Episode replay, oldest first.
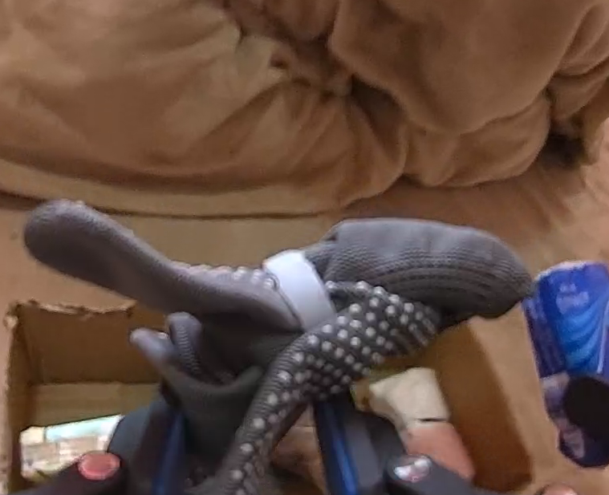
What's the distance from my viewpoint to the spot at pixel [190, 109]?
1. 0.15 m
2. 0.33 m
2
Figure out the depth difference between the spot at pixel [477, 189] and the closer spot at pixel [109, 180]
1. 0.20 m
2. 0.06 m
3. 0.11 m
1
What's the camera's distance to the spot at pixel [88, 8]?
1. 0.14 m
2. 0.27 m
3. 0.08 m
2
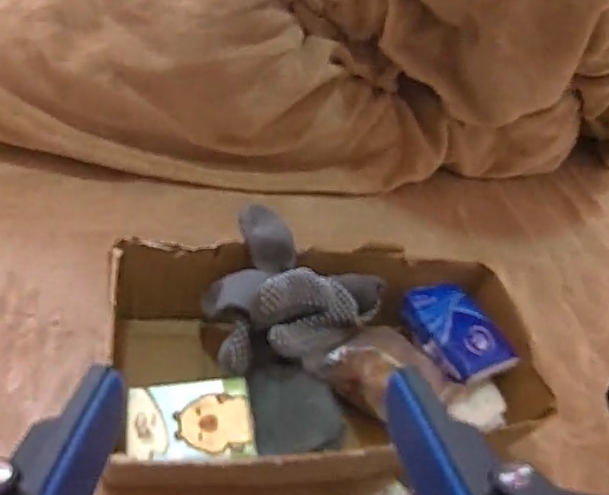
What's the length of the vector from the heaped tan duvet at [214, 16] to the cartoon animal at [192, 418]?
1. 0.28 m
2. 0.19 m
1
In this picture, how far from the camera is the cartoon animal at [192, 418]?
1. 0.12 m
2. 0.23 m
2
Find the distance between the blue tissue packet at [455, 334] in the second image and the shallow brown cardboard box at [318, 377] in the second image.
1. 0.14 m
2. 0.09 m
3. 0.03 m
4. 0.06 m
2
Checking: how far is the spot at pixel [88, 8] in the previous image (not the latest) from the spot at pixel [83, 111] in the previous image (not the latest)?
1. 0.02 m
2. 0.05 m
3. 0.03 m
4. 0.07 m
4
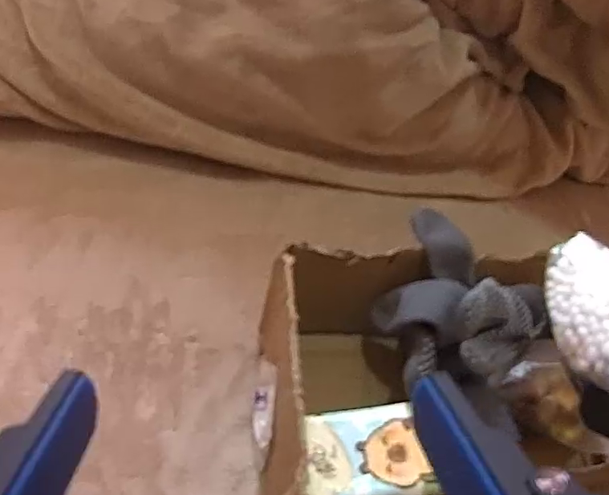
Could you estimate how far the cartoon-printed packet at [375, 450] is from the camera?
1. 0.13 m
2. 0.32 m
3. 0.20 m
3
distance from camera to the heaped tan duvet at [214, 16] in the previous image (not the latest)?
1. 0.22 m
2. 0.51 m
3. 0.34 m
3
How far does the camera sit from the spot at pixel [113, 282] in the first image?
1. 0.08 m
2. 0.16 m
1
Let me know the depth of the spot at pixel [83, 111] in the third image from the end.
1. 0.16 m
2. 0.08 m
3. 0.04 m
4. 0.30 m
4
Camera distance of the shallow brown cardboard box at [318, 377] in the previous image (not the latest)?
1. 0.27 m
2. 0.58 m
1
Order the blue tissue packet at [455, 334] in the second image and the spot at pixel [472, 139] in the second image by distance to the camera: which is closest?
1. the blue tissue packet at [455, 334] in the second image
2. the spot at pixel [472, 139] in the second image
1
